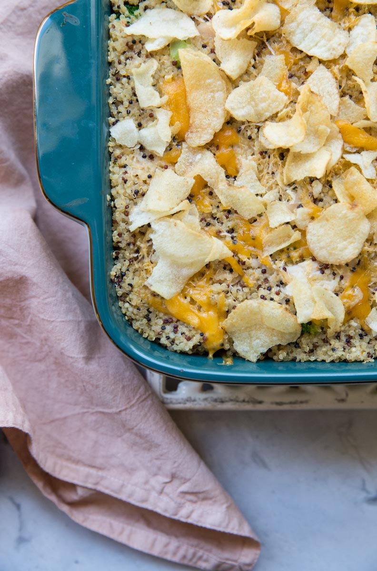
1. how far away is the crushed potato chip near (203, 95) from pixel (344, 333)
roughly 14.9 centimetres
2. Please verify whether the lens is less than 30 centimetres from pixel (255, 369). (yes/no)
no
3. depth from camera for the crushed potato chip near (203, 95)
roughly 42.6 centimetres
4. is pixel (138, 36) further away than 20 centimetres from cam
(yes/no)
yes
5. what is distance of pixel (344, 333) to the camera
roughly 43.7 centimetres
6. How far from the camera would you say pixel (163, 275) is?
roughly 42.4 centimetres
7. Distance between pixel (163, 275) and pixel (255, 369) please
roughly 7.1 centimetres
